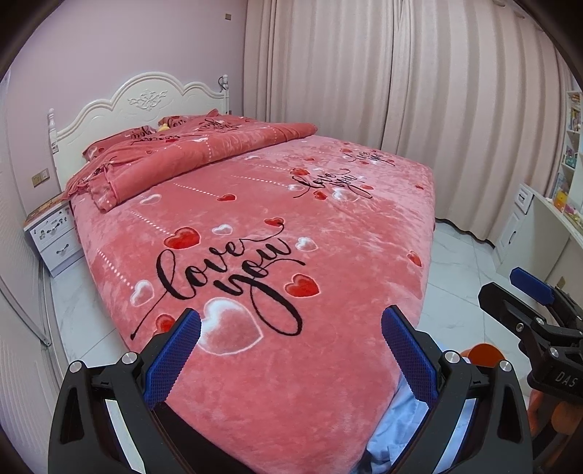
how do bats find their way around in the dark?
most bats make high-pitched sounds and listen for the echoes.
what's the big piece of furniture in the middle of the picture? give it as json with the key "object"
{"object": "bed"}
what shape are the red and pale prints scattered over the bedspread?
heart shaped
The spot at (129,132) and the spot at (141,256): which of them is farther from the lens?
The spot at (129,132)
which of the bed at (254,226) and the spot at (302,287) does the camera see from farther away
The bed at (254,226)
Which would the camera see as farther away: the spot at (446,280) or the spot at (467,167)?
The spot at (467,167)
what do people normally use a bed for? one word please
sleeping
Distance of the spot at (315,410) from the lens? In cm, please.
22.0 centimeters
